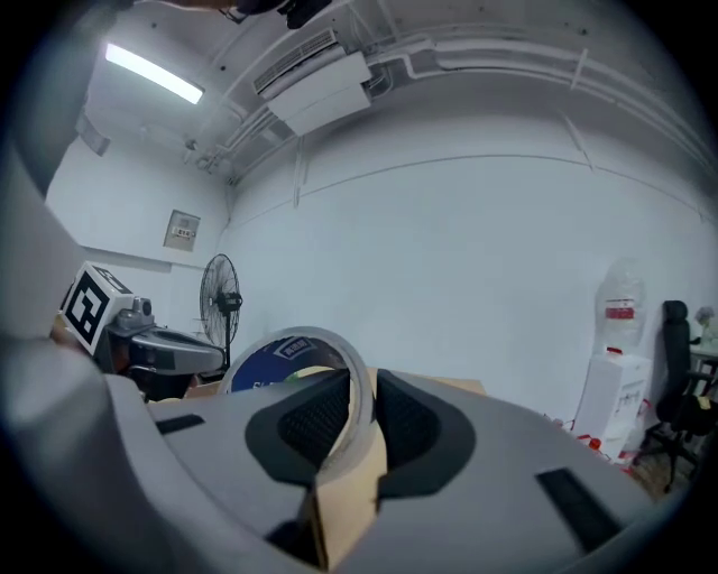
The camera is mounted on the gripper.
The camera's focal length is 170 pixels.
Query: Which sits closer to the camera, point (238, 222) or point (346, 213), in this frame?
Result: point (346, 213)
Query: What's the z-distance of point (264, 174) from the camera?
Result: approx. 6.7 feet
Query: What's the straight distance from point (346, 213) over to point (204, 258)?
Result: approx. 8.2 feet
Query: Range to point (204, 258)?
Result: approx. 6.9 feet
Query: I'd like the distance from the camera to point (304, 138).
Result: approx. 5.7 feet
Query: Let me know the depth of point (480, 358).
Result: approx. 2.5 feet
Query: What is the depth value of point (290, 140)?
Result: approx. 5.5 feet
